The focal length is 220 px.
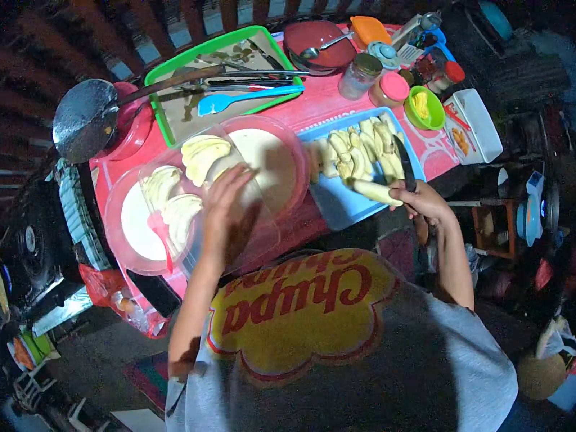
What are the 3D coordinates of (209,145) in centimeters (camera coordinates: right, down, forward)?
(-14.6, -13.3, 37.9)

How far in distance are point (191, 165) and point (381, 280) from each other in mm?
372

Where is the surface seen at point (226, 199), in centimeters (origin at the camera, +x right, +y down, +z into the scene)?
(-8.0, -2.2, 28.1)

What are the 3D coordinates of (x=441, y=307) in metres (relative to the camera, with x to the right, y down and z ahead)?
(0.151, 0.088, 0.165)

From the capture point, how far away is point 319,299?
0.202 m

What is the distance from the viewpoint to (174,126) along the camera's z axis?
0.477 metres

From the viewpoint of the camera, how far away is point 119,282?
49.5 cm

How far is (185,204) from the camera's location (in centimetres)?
38.6

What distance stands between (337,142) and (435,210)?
269mm

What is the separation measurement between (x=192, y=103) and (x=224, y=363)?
1.839 feet

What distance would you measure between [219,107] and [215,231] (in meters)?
0.365

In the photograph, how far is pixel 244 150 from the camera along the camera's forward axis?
0.463m

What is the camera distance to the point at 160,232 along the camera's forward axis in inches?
16.47

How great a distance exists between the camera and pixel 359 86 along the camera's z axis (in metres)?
0.461

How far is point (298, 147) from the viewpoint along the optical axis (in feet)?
1.463

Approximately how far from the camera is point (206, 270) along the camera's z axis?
0.278 meters
